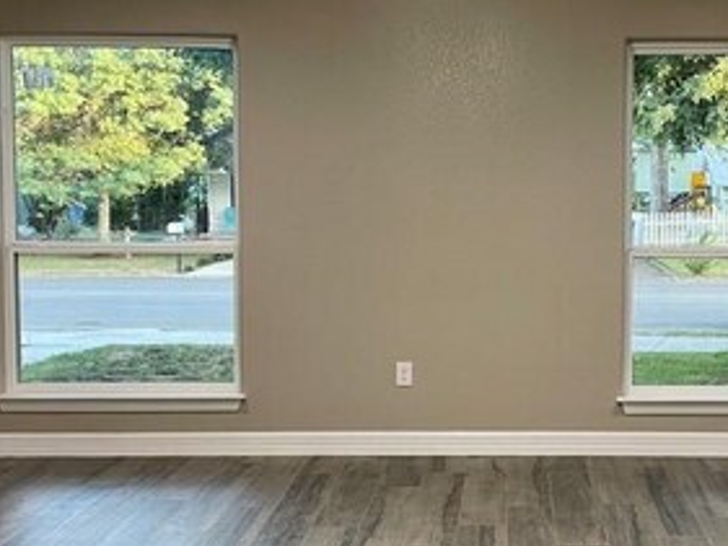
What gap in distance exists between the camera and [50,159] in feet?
18.8

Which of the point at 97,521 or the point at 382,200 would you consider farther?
the point at 382,200

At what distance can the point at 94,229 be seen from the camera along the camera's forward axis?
5.71 metres

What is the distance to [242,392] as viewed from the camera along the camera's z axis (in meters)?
5.59

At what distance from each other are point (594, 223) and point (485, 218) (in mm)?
557

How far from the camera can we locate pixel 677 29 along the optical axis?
518 cm

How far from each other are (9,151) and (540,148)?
2721 millimetres

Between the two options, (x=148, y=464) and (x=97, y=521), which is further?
(x=148, y=464)

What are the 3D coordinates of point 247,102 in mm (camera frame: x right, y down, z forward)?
(-574, -865, 5473)

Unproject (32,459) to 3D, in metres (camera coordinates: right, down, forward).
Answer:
(-1.65, 0.94, 5.63)

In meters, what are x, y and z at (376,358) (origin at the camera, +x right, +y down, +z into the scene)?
(0.08, 0.44, 5.47)

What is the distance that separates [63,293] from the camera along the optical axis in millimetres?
5766

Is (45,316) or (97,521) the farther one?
(45,316)

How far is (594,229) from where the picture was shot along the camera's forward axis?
5.30m

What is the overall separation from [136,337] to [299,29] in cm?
182

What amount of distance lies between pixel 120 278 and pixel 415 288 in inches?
60.6

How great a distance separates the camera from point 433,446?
17.8 feet

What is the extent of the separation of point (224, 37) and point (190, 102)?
0.38 meters

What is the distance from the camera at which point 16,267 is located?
5.76 metres

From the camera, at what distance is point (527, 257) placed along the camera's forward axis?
5.35 metres

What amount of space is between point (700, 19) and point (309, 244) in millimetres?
2291
